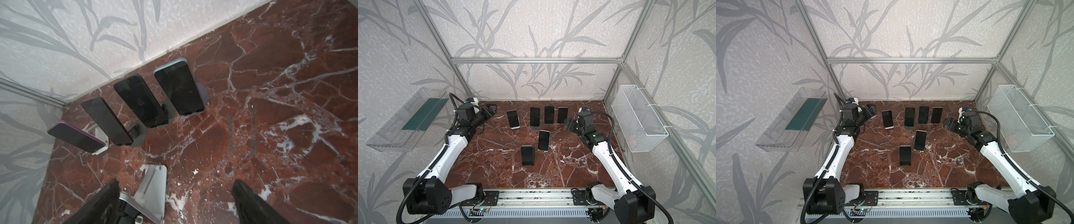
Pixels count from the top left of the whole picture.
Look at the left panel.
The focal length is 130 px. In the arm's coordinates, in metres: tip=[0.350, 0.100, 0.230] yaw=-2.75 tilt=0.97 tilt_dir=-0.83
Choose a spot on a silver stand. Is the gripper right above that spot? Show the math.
Silver stand: at (154, 186)
Spot straight below the gripper: (218, 177)
Gap right in the picture ≈ -0.148 m
Gap up in the picture ≈ -0.019 m
Picture right, in the arm's axes = (cos(yaw), sin(yaw)) = (cos(-2.75), sin(-2.75)) = (-0.924, -0.382)
Picture up, in the arm's axes = (-sin(yaw), cos(yaw)) = (0.382, -0.924)
Move = gap right · picture right + gap up · picture up = -0.148 · (-0.924, -0.382) + (-0.019) · (0.382, -0.924) = (0.129, 0.074) m
Goal = tip + move = (0.350, 0.100) + (0.129, 0.074) = (0.479, 0.174) m
Length of the move = √(0.129² + 0.074²) = 0.149 m
Lined up (within 0.02 m)? 0.149 ≥ 0.02, so no
